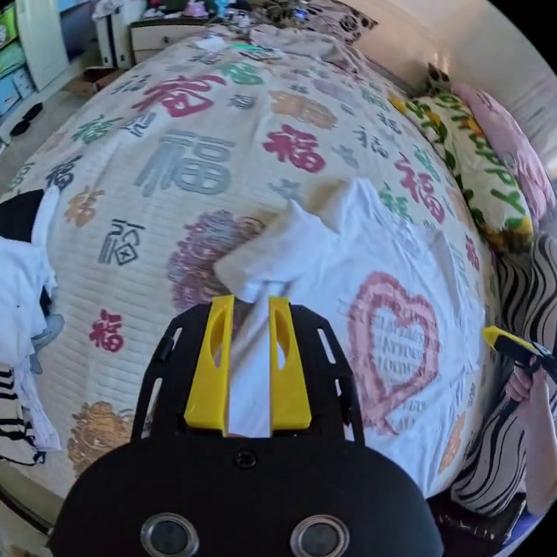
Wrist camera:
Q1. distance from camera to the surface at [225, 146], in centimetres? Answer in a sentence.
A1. The camera is separated from the surface at [225, 146] by 34.1 cm.

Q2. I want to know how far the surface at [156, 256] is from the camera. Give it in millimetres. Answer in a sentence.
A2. The distance between the lens and the surface at [156, 256] is 248 mm.

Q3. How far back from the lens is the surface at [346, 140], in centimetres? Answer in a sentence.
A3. The surface at [346, 140] has a depth from the camera of 47.4 cm.

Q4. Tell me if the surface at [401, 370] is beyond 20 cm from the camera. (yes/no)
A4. Yes.

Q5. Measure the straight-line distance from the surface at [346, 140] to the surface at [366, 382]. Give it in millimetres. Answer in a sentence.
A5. The actual distance between the surface at [346, 140] and the surface at [366, 382] is close to 546 mm.

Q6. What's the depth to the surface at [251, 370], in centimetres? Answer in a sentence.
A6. In camera coordinates, the surface at [251, 370] has a depth of 24.9 cm.

